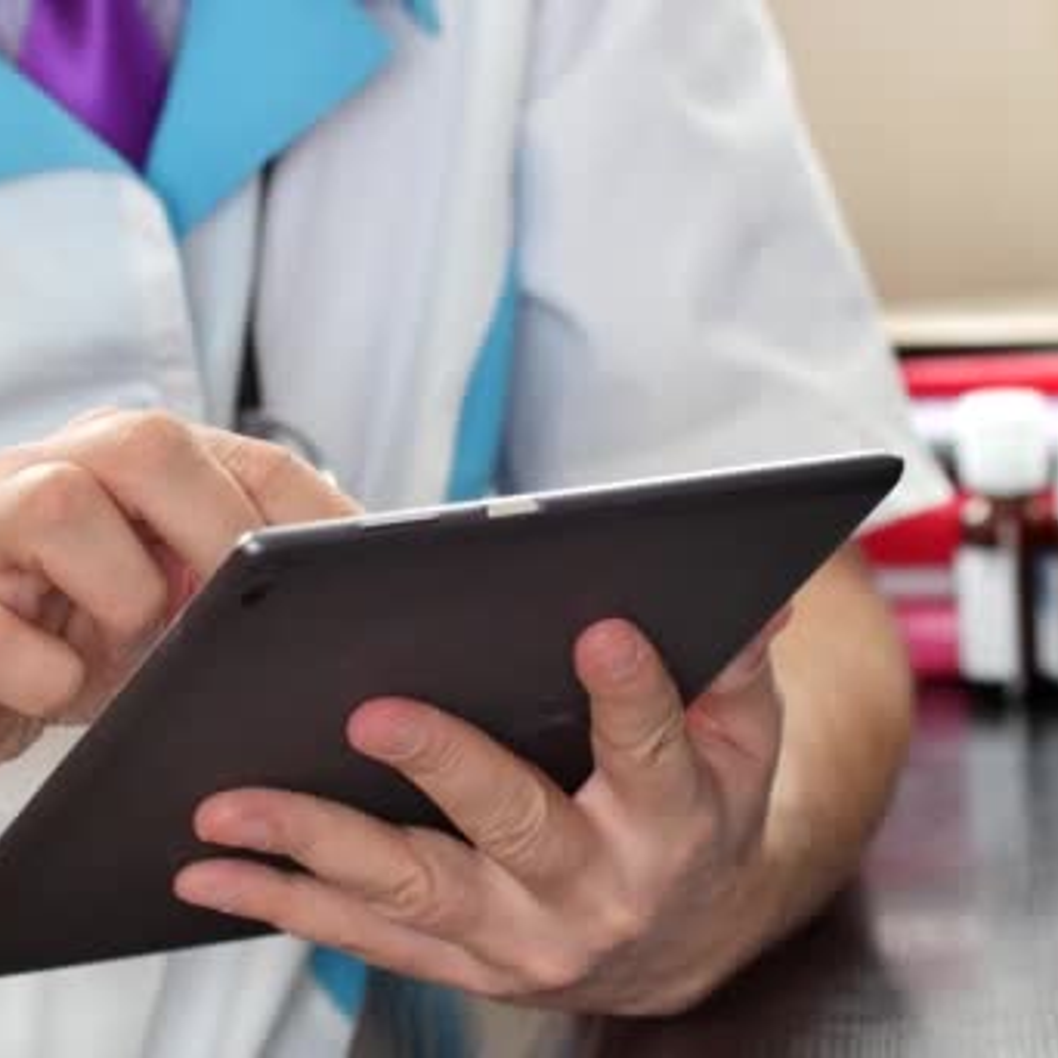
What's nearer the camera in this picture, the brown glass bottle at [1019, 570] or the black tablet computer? black tablet computer
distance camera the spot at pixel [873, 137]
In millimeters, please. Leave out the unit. 1525
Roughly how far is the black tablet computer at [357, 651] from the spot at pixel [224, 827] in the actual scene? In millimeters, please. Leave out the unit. 61
